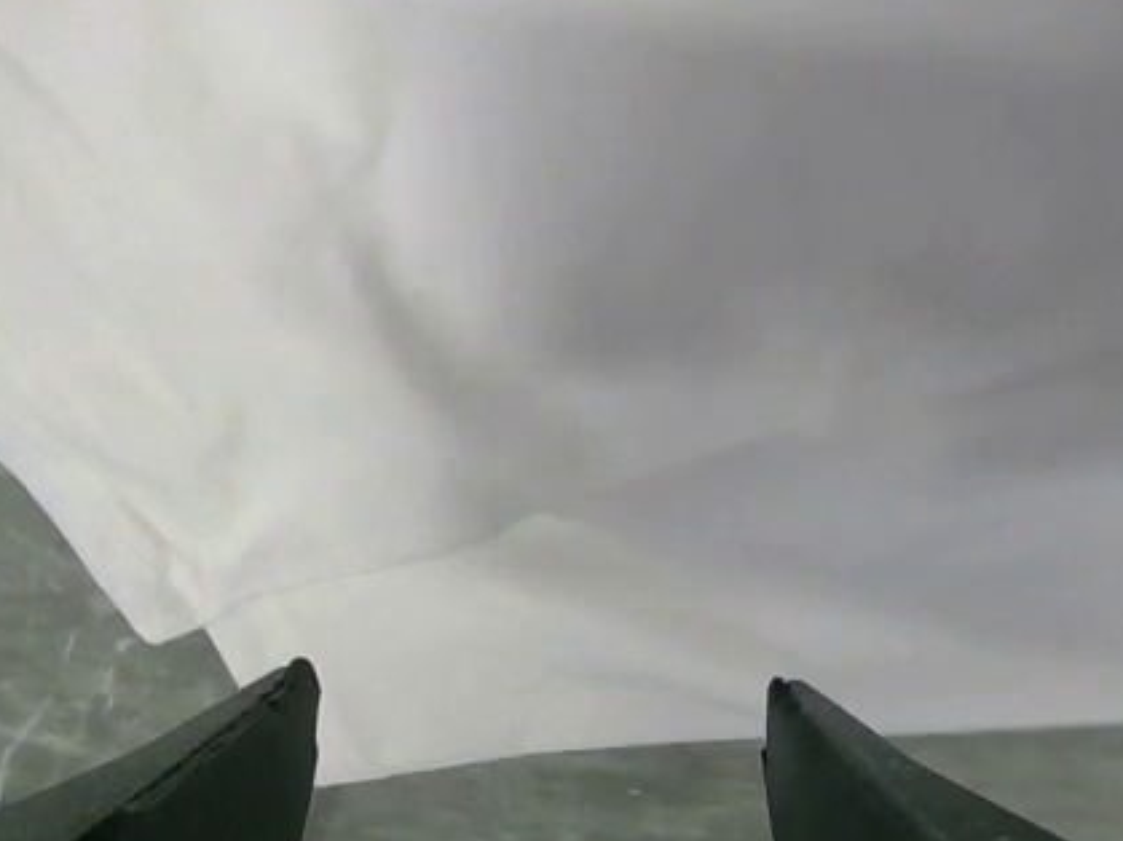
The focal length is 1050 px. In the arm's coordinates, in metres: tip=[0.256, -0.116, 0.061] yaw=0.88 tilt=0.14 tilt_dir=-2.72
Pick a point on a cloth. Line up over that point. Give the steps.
Cloth: pixel (569, 330)
Going straight down, the gripper lands at: (593, 435)
Error right in the picture ≈ -0.005 m
Error up in the picture ≈ 0.022 m
Picture right, in the arm's axes = (cos(yaw), sin(yaw)) = (cos(0.88), sin(0.88)) = (0.637, 0.771)
Picture up, in the arm's axes = (-sin(yaw), cos(yaw)) = (-0.771, 0.637)
Move = error right × picture right + error up × picture up = -0.005 × (0.637, 0.771) + 0.022 × (-0.771, 0.637) = (-0.020, 0.010) m
Goal = tip + move = (0.256, -0.116) + (-0.020, 0.010) = (0.236, -0.106) m
Length of the move = √((-0.020)² + 0.010²) = 0.022 m
Already lined up (within 0.02 m)? 0.022 ≥ 0.02, so no
